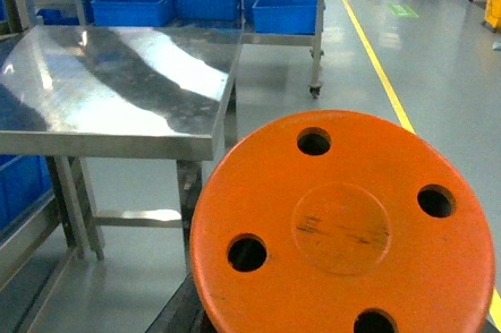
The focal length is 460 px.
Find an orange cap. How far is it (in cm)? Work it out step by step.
Position in the image: (342, 245)
Edges: (204, 188), (481, 326)
Apparent size = √((481 − 204)² + (326 − 188)²) = 309 px
True size ≈ 4.4 cm
Depth = focal length × true size / apparent size = 460 × 4.4 / 309 = 6.6 cm
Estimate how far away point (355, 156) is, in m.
0.067
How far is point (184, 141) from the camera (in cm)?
63.6
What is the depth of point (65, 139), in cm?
64.1
